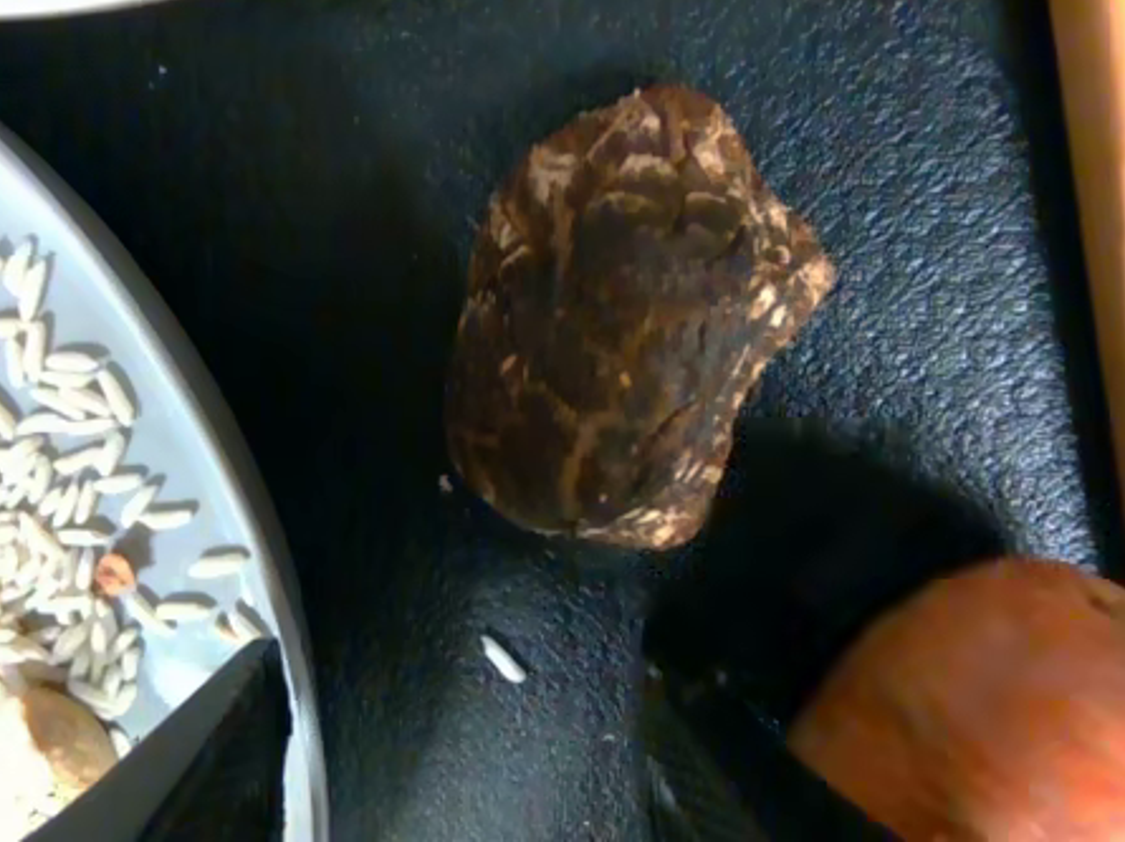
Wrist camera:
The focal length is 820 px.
the dark brown scrap_width: 2.9 centimeters
length (the dark brown scrap): 4.1 centimeters
straight-line distance the dark brown scrap near (628, 312) to the orange carrot near (1032, 706): 4.9 centimeters
proximity winner the white plate vs the dark brown scrap: the dark brown scrap
camera range to the orange carrot: 6.9 centimeters
